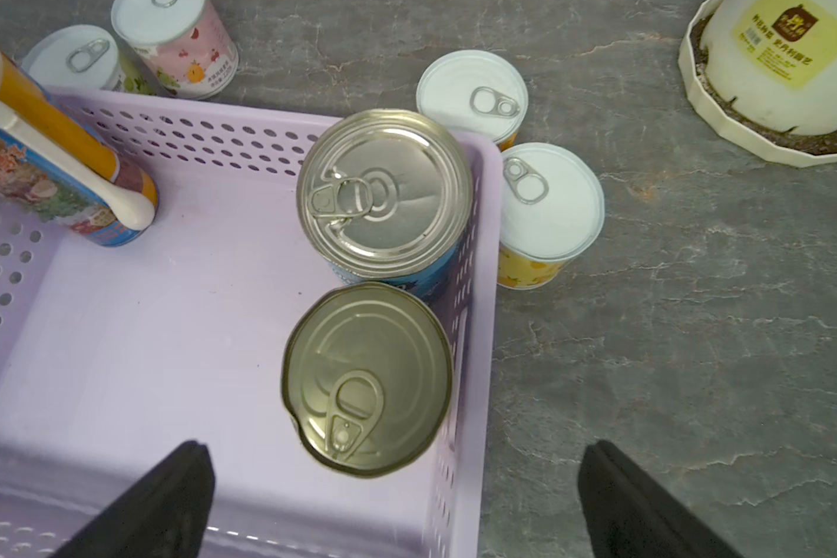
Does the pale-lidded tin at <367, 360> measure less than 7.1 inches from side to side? yes
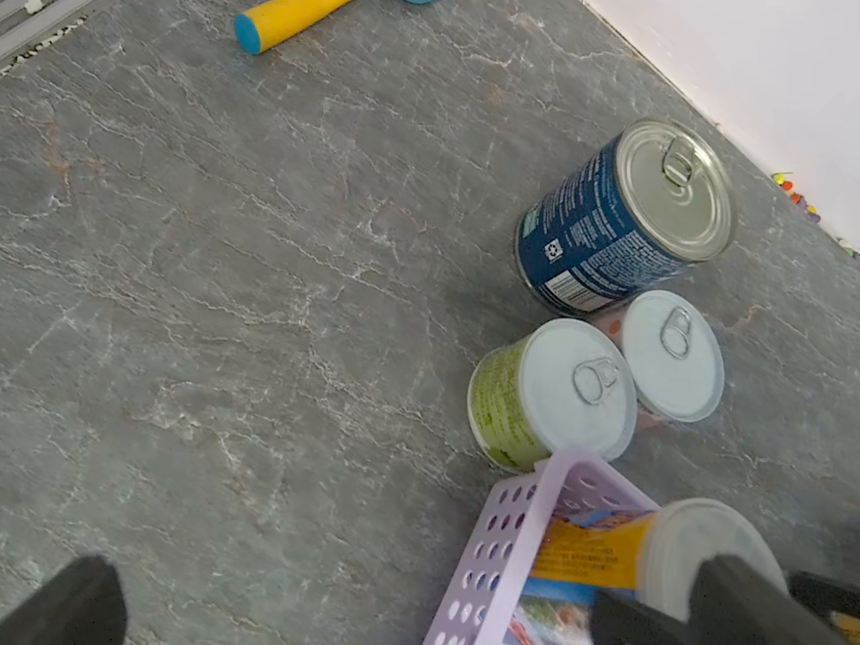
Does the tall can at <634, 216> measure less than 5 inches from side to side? yes
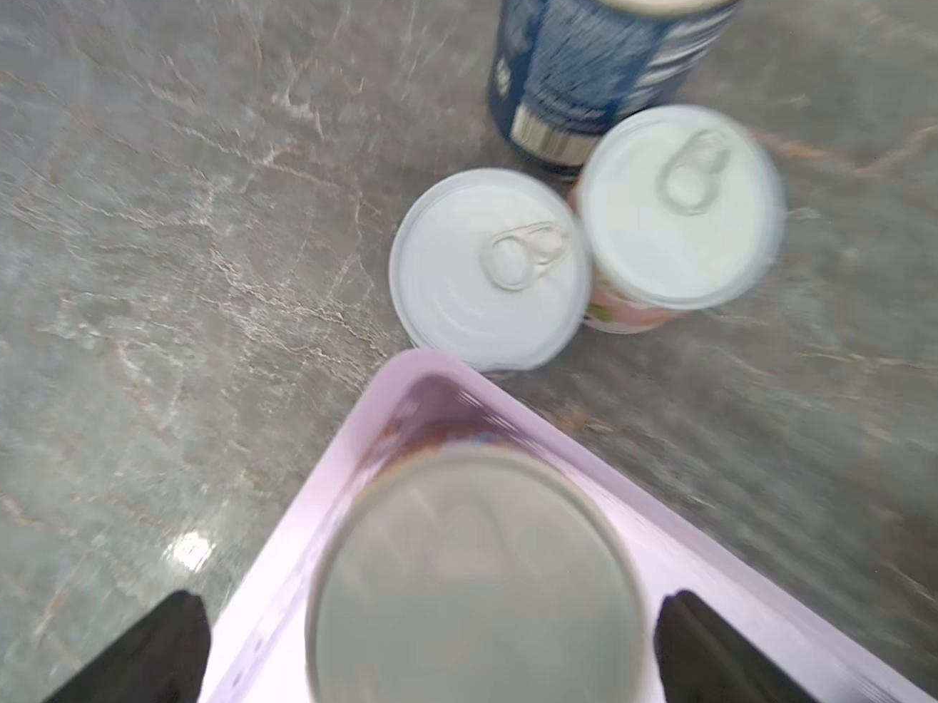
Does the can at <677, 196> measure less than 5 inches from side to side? yes
